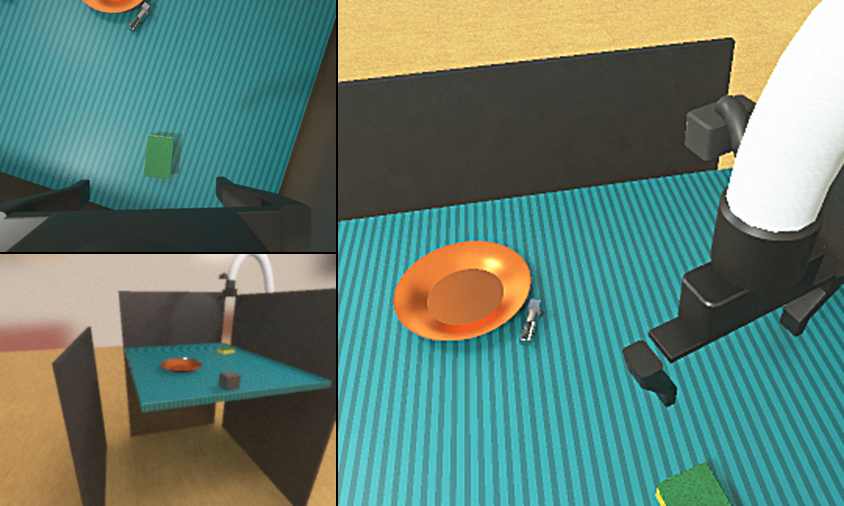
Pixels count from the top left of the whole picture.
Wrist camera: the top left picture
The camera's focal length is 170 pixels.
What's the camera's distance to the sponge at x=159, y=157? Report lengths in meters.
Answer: The z-distance from the camera to the sponge at x=159, y=157 is 0.377 meters.
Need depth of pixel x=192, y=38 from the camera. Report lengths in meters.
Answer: Along the camera's viewing axis, pixel x=192, y=38 is 0.410 meters out.
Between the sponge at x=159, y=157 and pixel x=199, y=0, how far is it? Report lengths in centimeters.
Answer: The distance of pixel x=199, y=0 from the sponge at x=159, y=157 is about 39.0 centimeters.
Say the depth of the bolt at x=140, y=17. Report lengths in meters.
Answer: The distance from the camera to the bolt at x=140, y=17 is 0.390 meters.
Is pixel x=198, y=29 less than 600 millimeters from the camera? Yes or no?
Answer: yes
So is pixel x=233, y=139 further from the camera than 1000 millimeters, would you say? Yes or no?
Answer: no
